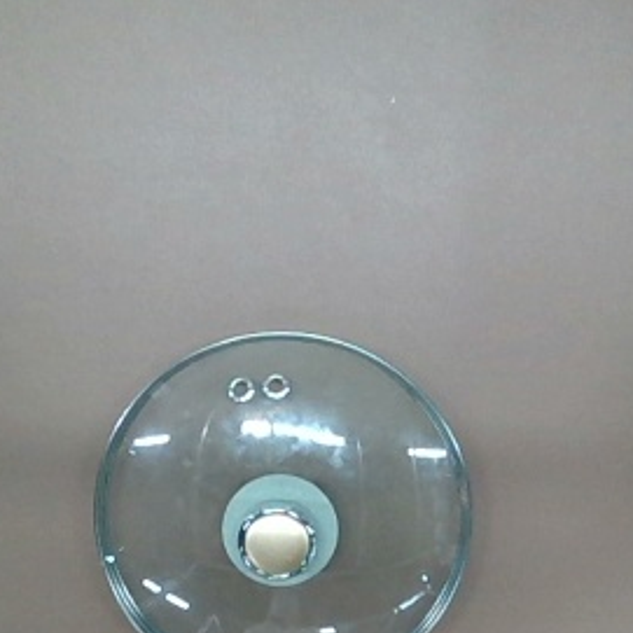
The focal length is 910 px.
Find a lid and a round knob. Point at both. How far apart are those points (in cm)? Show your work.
Lid: at (286, 496), depth ≈ 55.7 cm
Round knob: at (276, 543), depth ≈ 54.0 cm
Gap across the image ≈ 2.7 cm
Depth gap = 55.7 − 54.0 = 1.7 cm
Straight-line distance = √(gap across the image² + depth gap²) = √(2.7² + 1.7²) = 3.2 cm
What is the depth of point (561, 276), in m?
0.556
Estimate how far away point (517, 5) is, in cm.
52.5
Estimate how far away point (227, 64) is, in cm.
53.1
